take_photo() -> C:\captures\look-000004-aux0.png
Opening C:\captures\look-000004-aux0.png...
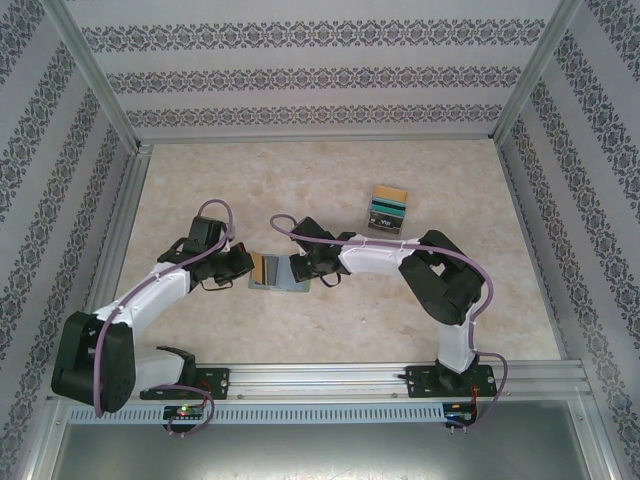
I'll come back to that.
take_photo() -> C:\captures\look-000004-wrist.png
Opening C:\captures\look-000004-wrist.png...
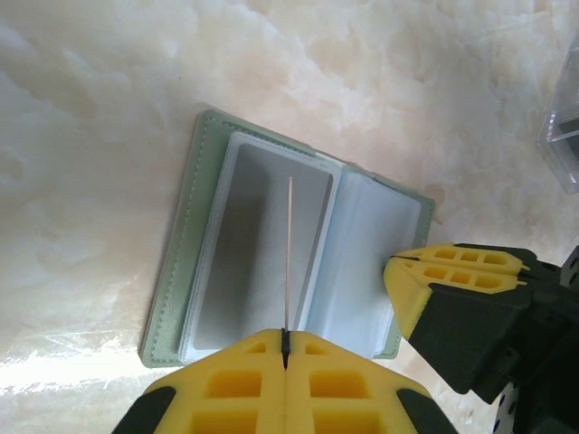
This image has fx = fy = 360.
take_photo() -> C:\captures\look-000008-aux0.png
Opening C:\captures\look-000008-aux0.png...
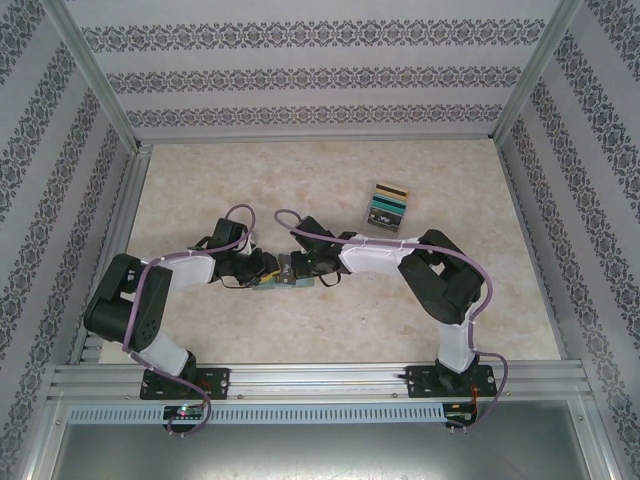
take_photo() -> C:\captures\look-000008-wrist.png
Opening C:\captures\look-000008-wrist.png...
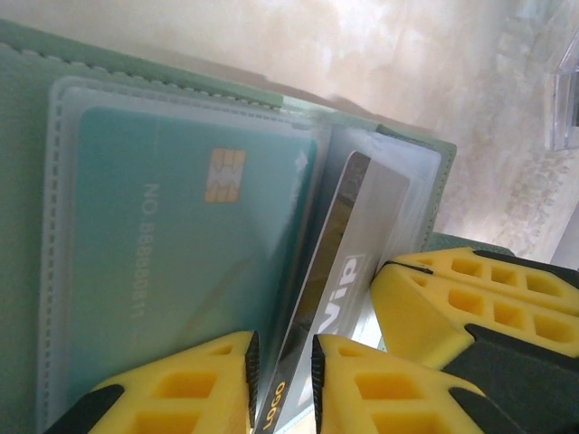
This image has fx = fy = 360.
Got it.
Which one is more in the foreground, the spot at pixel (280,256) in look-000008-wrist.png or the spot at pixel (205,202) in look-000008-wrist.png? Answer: The spot at pixel (205,202) in look-000008-wrist.png
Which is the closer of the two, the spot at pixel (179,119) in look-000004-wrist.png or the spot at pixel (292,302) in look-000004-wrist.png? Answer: The spot at pixel (179,119) in look-000004-wrist.png
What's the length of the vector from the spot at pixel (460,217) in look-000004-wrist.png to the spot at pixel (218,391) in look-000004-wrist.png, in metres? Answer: 0.233 m
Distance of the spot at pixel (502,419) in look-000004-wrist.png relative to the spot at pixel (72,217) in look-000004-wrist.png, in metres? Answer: 0.194 m
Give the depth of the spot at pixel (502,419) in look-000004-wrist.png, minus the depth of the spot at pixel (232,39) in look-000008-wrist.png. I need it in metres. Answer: 0.085 m
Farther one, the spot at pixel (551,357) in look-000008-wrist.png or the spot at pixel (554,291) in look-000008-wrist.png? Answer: The spot at pixel (554,291) in look-000008-wrist.png
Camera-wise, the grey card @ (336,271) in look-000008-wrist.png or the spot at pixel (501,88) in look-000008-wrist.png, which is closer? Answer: The grey card @ (336,271) in look-000008-wrist.png
